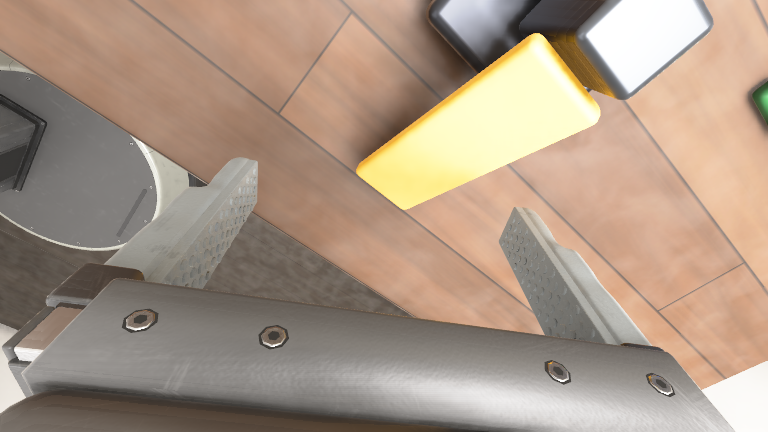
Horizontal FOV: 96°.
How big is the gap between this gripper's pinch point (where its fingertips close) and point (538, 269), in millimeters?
66

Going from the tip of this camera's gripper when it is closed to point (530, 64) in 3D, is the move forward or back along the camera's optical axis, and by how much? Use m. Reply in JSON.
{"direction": "back", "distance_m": 0.025}

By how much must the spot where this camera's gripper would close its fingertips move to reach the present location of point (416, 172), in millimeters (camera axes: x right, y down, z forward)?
(17, -20, 47)

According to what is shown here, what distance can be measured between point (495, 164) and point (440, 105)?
0.133 feet

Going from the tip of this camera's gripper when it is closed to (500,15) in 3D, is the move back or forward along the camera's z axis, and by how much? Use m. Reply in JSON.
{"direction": "forward", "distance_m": 0.025}

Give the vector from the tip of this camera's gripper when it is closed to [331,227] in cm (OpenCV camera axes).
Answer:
(-4.4, 1.5, 13.1)

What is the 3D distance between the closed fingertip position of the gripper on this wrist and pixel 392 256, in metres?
0.152

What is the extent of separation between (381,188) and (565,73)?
4.82 inches

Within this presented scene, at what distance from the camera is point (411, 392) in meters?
0.054

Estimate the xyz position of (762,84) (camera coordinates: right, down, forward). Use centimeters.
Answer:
(24.8, -8.6, 22.8)

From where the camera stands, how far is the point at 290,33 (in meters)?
0.210

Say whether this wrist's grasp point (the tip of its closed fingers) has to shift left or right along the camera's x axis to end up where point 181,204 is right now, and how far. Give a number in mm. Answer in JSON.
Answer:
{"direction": "left", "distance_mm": 62}

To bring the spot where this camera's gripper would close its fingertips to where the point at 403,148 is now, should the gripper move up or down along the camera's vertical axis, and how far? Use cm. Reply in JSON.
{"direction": "up", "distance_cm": 3.1}

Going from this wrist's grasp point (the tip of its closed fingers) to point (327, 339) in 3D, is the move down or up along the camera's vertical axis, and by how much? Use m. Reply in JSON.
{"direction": "down", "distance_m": 0.026}

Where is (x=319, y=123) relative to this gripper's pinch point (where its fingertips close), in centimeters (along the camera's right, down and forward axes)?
(-4.5, -5.8, 8.6)

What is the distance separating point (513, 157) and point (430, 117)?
4.4 centimetres

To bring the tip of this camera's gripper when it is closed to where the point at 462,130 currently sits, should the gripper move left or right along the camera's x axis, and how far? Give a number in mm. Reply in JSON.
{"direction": "right", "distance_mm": 36}

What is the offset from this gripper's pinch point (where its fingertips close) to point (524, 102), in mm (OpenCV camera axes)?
(56, -41, -12)

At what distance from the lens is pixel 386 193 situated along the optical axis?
0.226 metres

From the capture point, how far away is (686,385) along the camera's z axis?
6.6 centimetres
